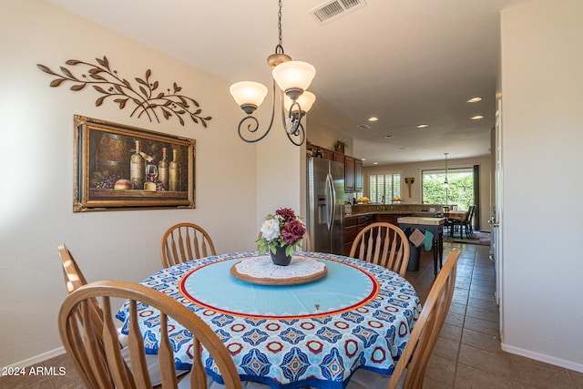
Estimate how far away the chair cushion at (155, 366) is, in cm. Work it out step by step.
Endpoints: (124, 347), (183, 376)
True span ≈ 27.6 cm
Span in the image = sqrt((183 - 124)^2 + (376 - 347)^2) = 66 px
Focal length ≈ 260 px
Depth = focal length * true span / span in the image = 260 * 27.6 / 66 = 108.7 cm
